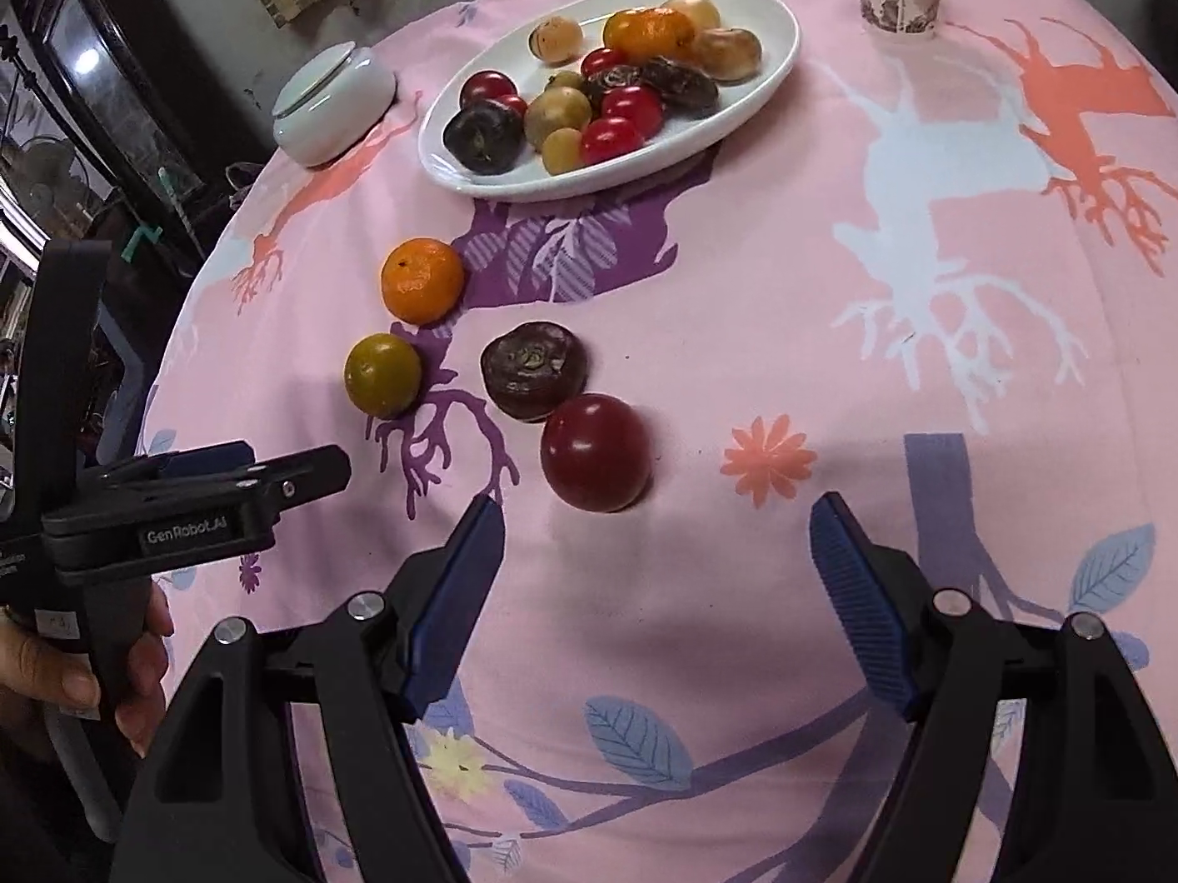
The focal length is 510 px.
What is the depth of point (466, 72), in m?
0.327
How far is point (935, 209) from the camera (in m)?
0.201
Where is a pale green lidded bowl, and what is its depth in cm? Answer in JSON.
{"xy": [332, 101], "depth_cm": 35.1}
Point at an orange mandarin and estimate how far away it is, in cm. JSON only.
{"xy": [422, 281], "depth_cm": 22.8}
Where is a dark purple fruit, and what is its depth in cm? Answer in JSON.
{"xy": [533, 371], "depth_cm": 19.5}
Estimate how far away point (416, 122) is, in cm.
36.6
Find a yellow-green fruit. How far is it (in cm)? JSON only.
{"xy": [384, 374], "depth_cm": 20.9}
